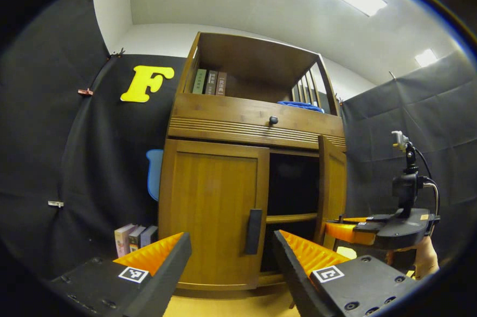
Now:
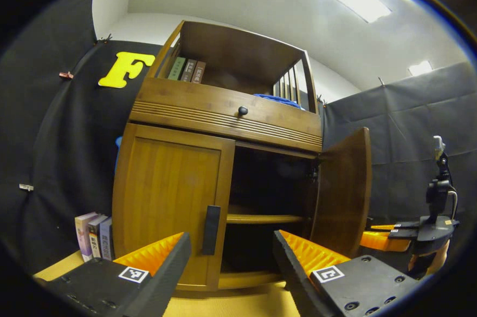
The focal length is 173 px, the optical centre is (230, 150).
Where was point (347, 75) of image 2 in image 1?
[360, 71]
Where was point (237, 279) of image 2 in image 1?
[271, 277]
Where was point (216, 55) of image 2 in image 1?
[235, 65]
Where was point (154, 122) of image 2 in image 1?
[193, 137]
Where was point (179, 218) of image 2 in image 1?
[223, 223]
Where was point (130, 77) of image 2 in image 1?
[152, 90]
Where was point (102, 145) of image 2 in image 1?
[132, 159]
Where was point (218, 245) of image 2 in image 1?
[259, 245]
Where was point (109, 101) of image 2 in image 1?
[135, 116]
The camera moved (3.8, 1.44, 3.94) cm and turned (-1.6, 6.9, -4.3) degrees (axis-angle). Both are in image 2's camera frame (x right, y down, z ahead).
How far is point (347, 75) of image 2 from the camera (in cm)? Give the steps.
Same point in image 1: (360, 71)
Lens distortion: too large to triangulate
Estimated depth ≈ 206.0 cm
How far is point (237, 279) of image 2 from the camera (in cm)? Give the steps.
Same point in image 1: (271, 277)
Lens distortion: too large to triangulate
Estimated depth ≈ 43.8 cm
